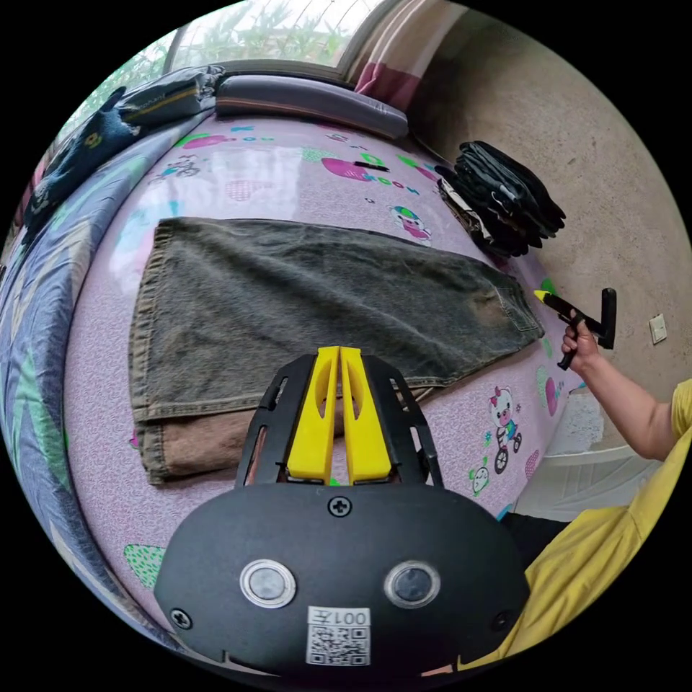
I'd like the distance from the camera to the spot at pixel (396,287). 0.339 m.
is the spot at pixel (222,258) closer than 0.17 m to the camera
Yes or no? No.
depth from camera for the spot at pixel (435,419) 0.289 m.
